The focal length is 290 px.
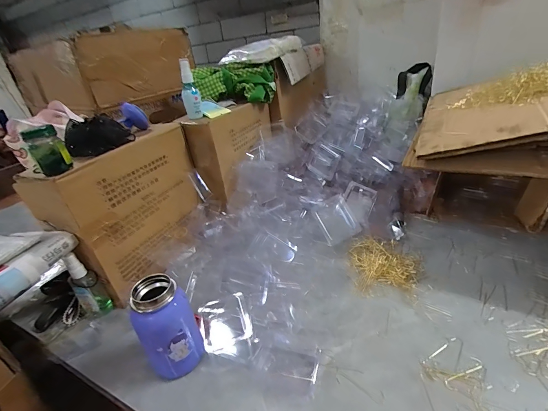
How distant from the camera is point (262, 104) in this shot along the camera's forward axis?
0.809 meters

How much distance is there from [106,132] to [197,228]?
281mm

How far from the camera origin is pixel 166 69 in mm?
833

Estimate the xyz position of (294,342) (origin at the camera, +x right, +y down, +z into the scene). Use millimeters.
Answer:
(31, 207, 445)

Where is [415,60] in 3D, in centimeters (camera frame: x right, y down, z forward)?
(44.7, -46.0, 93.1)

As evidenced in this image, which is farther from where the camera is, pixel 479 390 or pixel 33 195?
pixel 33 195

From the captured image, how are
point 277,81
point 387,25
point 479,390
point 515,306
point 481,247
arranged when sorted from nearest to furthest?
point 479,390 < point 515,306 < point 481,247 < point 277,81 < point 387,25

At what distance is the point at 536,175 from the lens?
446mm

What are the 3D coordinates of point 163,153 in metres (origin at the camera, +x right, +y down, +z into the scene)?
(-0.226, -0.107, 0.601)

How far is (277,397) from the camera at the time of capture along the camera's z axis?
1.252ft

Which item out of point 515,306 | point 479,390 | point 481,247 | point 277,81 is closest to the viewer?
point 479,390

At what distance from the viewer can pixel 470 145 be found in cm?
46.7

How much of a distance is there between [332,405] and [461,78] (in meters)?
0.844

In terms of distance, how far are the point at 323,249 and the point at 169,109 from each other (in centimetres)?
58.5

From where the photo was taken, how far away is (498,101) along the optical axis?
561 mm

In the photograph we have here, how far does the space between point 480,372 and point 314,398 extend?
215 mm

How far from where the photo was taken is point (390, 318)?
465 mm

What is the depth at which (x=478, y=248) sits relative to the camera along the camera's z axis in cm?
58.3

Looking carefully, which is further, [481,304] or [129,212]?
[129,212]

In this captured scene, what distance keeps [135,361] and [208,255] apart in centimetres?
23.2

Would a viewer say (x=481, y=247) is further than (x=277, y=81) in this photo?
No

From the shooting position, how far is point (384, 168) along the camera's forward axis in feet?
2.487

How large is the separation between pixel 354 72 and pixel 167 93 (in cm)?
64.0
